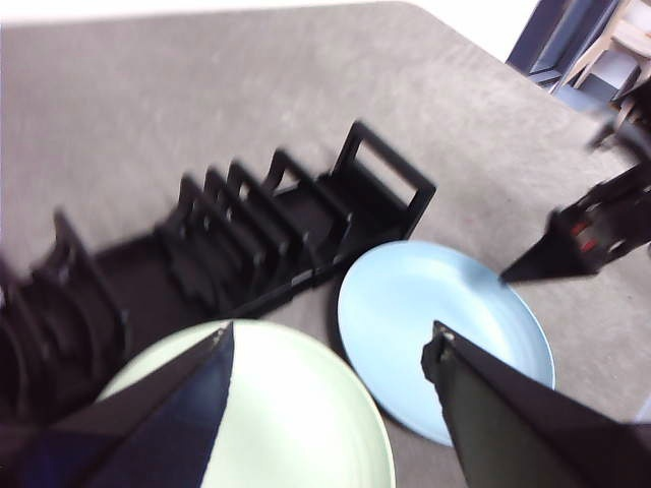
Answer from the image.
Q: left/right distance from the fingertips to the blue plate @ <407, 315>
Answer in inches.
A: Roughly 2.8 inches right.
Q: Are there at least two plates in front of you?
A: Yes, there are two plates in view.
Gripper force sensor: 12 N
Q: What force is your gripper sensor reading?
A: 12 N
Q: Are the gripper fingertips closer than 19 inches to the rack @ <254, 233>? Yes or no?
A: Yes
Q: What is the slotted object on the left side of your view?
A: A dish rack
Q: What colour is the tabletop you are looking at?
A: Greyish brown
